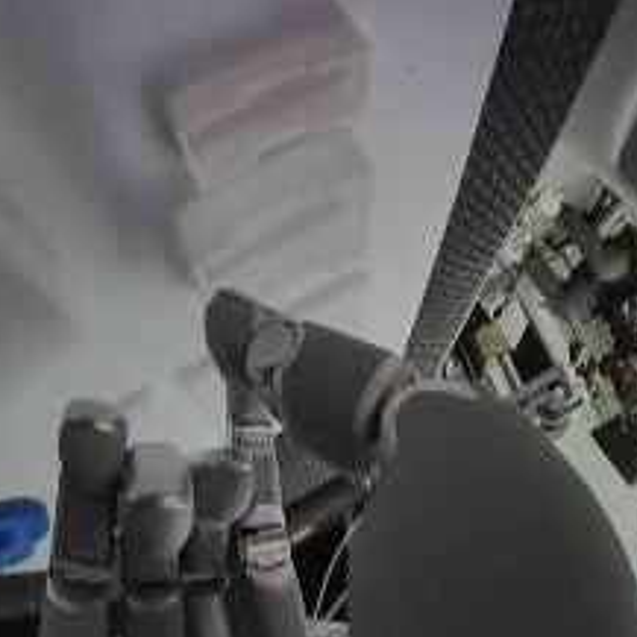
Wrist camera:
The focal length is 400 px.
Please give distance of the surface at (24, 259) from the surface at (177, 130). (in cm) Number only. 5.7
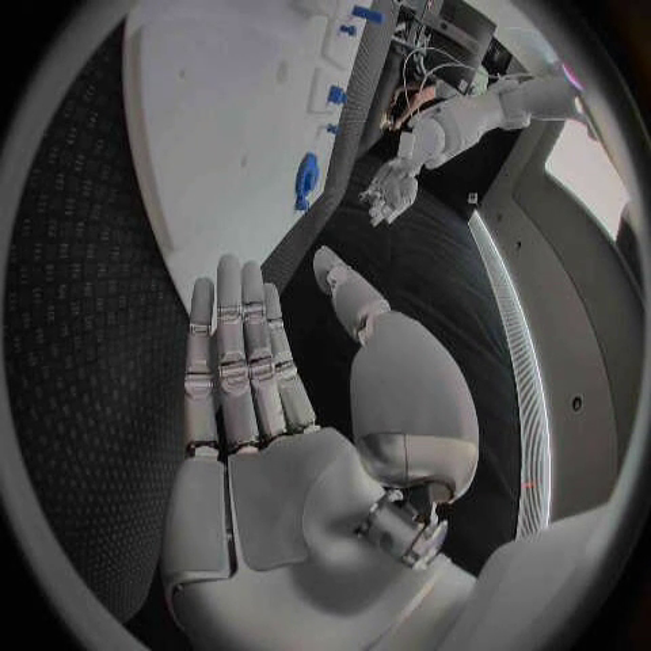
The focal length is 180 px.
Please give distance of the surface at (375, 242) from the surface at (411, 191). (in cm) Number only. 97.5
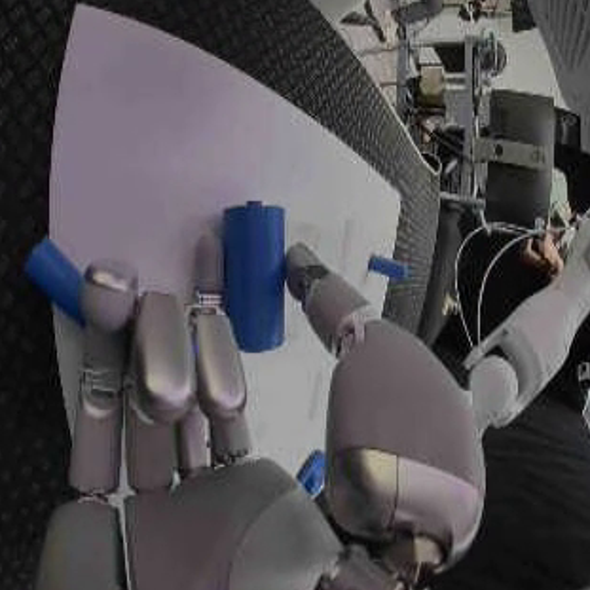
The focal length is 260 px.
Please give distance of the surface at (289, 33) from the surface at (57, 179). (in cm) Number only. 16.3
